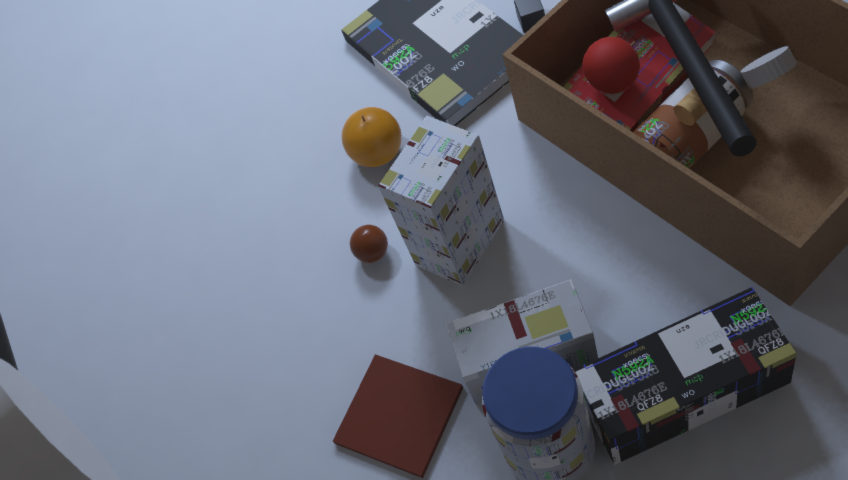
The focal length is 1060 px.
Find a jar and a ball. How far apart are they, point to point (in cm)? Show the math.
Jar: pixel (538, 415), depth ≈ 90.0 cm
Ball: pixel (368, 243), depth ≈ 116.2 cm
Difference in the image plane ≈ 21.5 cm
Depth difference = 116.2 − 90.0 = 26.2 cm
Distance = √(difference in the image plane² + depth difference²) = √(21.5² + 26.2²) = 33.9 cm
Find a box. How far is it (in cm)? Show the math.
Location: (520, 327)
Opposite edges: (459, 365), (586, 317)
Apparent size = √((586 − 459)² + (365 − 317)²) = 136 px
True size ≈ 13.1 cm
Distance from the camera = focal length × true size / apparent size = 1060 × 13.1 / 136 = 102.1 cm
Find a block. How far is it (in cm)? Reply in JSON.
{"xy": [528, 13], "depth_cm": 128.8}
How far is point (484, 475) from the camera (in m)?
1.043
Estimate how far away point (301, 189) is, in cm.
126.8
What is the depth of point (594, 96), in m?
1.175
